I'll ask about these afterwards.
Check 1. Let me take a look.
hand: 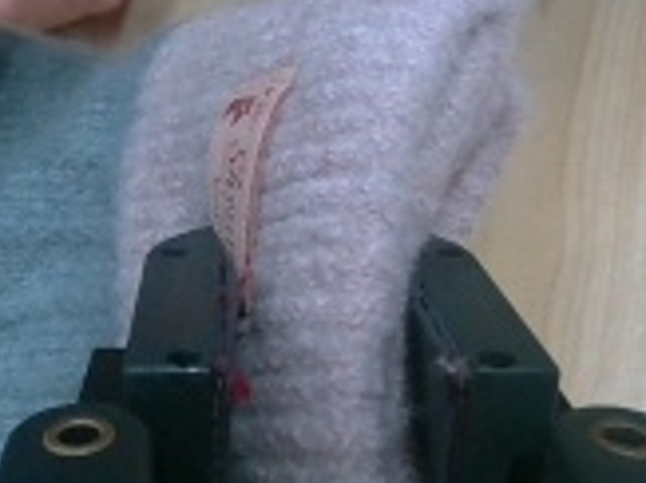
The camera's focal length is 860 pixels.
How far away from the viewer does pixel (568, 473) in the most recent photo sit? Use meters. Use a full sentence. Pixel (568, 473) in the most recent photo sits 0.07 m from the camera.
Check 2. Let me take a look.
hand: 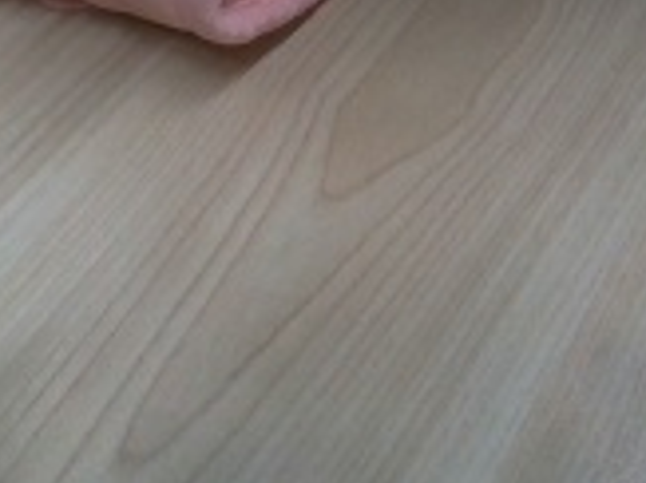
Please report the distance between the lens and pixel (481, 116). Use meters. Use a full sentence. The camera sees pixel (481, 116) at a depth of 0.17 m.
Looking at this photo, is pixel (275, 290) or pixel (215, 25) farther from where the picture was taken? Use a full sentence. Between pixel (275, 290) and pixel (215, 25), the one lying at greater depth is pixel (215, 25).
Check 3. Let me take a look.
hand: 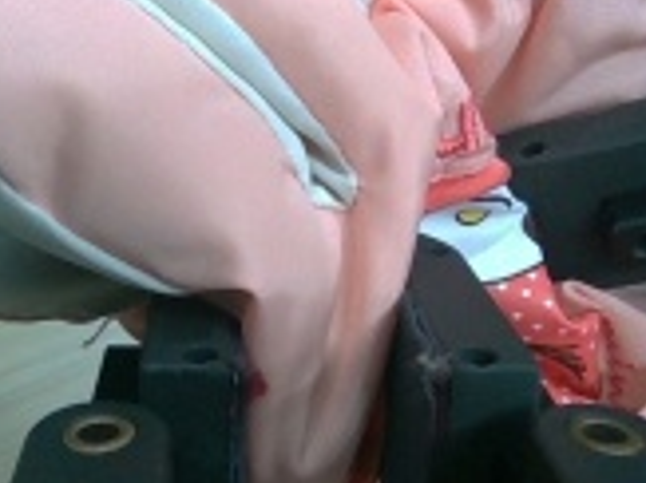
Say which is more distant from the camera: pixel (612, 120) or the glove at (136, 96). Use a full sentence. Comparing the glove at (136, 96) and pixel (612, 120), the more distant object is pixel (612, 120).
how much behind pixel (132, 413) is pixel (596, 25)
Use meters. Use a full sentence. Along the optical axis, pixel (596, 25) is offset behind pixel (132, 413) by 0.02 m.
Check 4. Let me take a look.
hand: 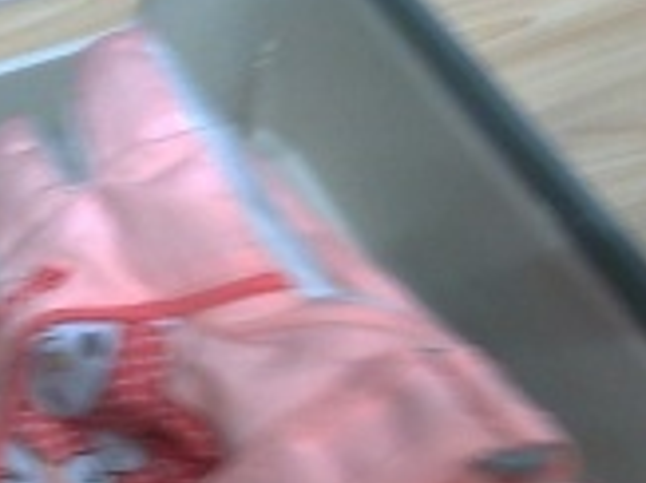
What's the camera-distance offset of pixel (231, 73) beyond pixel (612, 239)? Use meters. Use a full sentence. With pixel (612, 239) set to zero depth, pixel (231, 73) sits at 0.09 m.
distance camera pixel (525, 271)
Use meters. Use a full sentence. Seen from the camera, pixel (525, 271) lies at a depth of 0.22 m.
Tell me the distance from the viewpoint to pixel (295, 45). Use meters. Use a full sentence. From the lens, pixel (295, 45) is about 0.28 m away.
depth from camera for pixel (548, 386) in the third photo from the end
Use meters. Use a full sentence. The estimated depth of pixel (548, 386) in the third photo from the end from the camera is 0.13 m.
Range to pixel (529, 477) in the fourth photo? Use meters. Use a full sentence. Pixel (529, 477) in the fourth photo sits 0.11 m from the camera.
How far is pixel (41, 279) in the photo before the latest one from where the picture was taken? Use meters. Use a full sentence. Seen from the camera, pixel (41, 279) in the photo before the latest one lies at a depth of 0.08 m.
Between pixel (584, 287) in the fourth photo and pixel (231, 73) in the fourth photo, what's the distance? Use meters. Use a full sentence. The straight-line distance between pixel (584, 287) in the fourth photo and pixel (231, 73) in the fourth photo is 0.14 m.
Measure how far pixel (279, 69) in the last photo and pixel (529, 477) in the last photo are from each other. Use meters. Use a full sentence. From pixel (279, 69) in the last photo to pixel (529, 477) in the last photo it is 0.20 m.
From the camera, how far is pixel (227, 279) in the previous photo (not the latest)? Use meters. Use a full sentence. The distance between the lens and pixel (227, 279) in the previous photo (not the latest) is 0.08 m.
